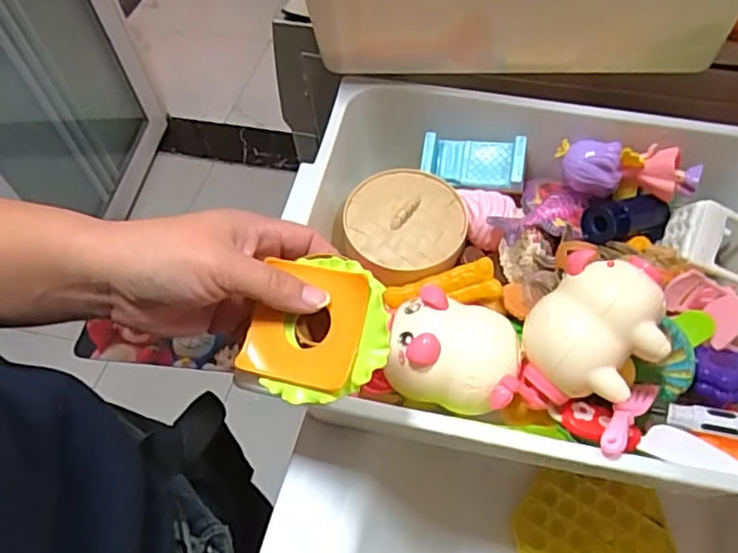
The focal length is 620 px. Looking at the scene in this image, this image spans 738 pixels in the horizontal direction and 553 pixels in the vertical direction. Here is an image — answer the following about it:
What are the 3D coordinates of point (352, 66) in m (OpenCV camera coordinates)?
(-0.013, -0.171, 0.506)

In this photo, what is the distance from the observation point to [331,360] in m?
0.316

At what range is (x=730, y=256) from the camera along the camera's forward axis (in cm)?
49.9

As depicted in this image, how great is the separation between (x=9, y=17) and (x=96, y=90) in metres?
0.598

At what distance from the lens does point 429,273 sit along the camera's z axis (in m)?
0.470

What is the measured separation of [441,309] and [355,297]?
109 millimetres

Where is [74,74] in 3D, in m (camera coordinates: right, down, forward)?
(-0.866, -0.597, 1.881)

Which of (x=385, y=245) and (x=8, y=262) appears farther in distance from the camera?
(x=385, y=245)

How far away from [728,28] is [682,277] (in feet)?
0.629

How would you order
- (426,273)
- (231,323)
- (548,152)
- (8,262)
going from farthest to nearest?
(548,152), (426,273), (231,323), (8,262)

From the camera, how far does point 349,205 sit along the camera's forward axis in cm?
49.5

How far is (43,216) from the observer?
12.70 inches

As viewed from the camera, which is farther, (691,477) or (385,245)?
(385,245)

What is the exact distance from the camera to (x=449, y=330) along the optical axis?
0.412 metres

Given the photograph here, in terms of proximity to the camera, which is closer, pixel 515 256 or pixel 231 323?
pixel 231 323

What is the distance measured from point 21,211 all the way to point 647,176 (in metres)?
0.421

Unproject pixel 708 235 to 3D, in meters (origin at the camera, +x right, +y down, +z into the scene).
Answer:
(0.257, -0.031, 0.453)

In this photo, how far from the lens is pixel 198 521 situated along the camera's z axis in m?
0.376

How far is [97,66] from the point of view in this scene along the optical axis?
186.6cm

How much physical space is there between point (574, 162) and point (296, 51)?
28.9cm

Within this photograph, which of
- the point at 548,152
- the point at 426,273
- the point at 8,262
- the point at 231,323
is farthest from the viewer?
the point at 548,152

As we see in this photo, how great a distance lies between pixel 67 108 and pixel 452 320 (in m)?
1.558

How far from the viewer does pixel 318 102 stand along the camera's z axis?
2.110 ft
